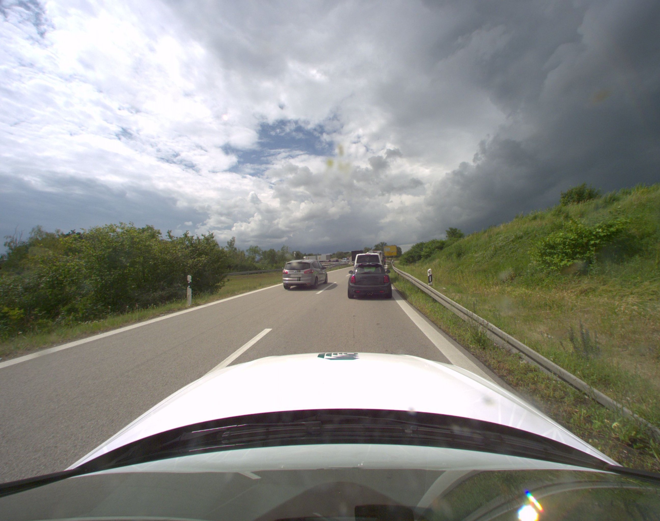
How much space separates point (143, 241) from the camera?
1278cm

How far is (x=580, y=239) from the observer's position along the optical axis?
10061 millimetres

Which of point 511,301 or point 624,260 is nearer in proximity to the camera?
point 511,301

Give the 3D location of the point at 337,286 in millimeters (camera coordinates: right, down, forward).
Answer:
(165, 1575, 14189)

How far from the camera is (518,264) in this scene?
13.9 m

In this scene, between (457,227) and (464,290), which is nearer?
(464,290)

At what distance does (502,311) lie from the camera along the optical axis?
6992 millimetres

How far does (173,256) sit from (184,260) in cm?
71

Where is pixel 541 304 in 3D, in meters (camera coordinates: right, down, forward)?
(5.63, 1.23, 6.73)

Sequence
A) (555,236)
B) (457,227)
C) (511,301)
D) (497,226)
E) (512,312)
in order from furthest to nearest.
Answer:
1. (457,227)
2. (497,226)
3. (555,236)
4. (511,301)
5. (512,312)

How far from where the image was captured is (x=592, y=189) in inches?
1284

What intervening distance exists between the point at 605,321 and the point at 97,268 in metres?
18.2

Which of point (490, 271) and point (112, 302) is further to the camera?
point (490, 271)

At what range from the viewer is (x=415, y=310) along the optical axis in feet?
24.2

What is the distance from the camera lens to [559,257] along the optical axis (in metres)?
10.5

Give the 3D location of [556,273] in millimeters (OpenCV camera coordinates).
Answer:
(9569, 618, 10639)

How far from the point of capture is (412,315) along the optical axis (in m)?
6.63

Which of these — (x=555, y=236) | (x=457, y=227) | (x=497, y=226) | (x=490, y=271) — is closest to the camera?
(x=555, y=236)

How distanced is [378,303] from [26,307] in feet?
44.4

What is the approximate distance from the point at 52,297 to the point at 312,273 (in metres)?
11.5

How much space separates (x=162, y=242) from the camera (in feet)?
48.1

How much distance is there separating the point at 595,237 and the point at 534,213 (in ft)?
60.6

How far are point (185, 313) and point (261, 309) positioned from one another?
2.30 m
